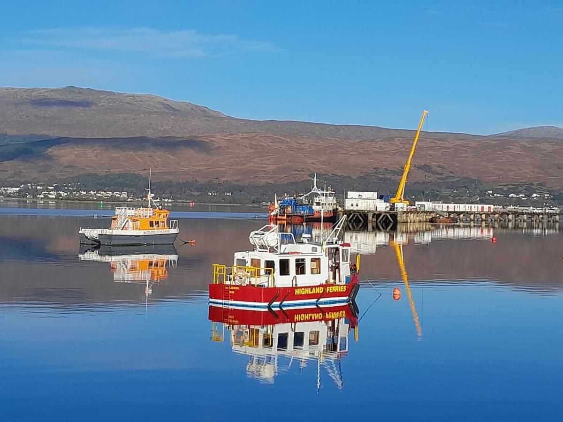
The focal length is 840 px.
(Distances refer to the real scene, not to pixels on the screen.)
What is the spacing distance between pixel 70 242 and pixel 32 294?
2980cm

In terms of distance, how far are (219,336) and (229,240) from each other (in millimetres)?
43213

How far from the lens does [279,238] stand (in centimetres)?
3130

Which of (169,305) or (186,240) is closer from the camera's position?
(169,305)

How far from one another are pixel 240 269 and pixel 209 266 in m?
17.5

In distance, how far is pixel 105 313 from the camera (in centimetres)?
2975

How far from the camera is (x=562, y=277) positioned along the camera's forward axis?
152ft

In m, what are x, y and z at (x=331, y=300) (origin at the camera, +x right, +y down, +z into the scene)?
(1.85, 3.33, 31.28)

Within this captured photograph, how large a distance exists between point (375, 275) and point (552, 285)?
29.3 feet

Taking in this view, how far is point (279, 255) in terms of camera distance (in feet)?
98.7

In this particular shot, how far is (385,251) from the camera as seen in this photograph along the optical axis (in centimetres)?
6072

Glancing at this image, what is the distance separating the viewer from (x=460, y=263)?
173 feet

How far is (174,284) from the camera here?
3897cm

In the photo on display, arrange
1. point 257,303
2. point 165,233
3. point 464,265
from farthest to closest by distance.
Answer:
1. point 165,233
2. point 464,265
3. point 257,303

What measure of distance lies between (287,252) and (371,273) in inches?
615

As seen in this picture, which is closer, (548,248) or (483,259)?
(483,259)

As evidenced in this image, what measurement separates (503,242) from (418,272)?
31.7 m

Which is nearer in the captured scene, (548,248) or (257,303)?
(257,303)

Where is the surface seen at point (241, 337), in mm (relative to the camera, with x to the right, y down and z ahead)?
(-1204, 3854, 25609)

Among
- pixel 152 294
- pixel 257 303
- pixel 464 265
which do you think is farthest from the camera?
pixel 464 265

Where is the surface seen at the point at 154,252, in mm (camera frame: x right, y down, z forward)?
(-8774, 2828, 58094)

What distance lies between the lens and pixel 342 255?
34344mm

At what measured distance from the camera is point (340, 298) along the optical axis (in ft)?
104
